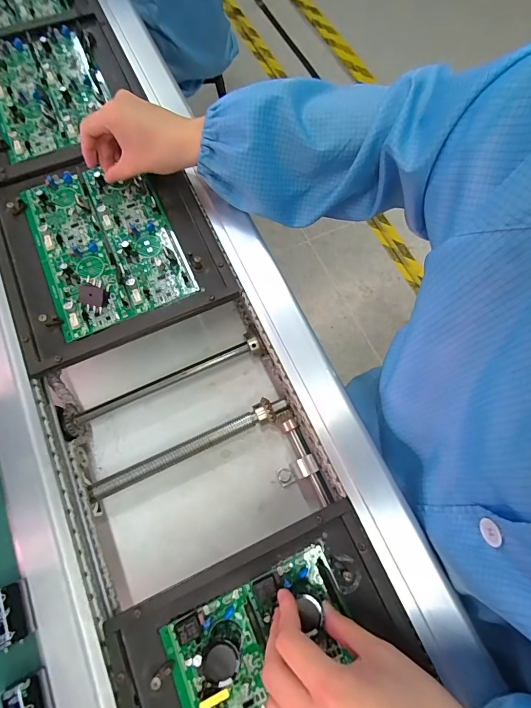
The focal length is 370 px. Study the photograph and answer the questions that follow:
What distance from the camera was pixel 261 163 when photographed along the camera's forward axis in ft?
1.269

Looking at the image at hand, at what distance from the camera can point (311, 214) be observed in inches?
17.06

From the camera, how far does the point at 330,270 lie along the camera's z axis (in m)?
1.288

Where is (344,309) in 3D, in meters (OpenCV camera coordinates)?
(0.272, -0.153, 1.261)

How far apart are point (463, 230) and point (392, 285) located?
1074 millimetres

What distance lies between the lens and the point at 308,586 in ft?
1.071

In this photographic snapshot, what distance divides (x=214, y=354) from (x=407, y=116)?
332 mm

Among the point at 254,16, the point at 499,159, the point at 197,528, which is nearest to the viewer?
the point at 499,159

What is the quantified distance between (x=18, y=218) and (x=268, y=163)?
1.011 ft

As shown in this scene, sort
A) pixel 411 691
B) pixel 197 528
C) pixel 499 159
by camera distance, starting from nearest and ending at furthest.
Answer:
pixel 411 691
pixel 499 159
pixel 197 528

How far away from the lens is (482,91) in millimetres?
285

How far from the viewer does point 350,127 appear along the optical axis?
1.226 ft

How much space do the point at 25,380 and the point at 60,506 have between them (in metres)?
0.135

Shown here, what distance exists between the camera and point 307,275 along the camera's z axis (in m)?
1.280

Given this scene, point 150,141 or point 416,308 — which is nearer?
point 416,308

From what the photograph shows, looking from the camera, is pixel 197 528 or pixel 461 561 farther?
pixel 197 528

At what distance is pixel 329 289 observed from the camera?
1277 mm

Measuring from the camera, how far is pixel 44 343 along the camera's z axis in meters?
0.399

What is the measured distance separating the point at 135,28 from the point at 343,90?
1.245 ft

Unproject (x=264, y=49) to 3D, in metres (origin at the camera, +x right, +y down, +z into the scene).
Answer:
(-0.005, -1.325, 1.595)

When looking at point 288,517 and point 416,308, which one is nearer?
point 416,308

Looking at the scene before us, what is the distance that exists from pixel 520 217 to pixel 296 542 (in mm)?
309

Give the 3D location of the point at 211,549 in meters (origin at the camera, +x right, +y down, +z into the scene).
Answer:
(-0.062, 0.225, 0.433)
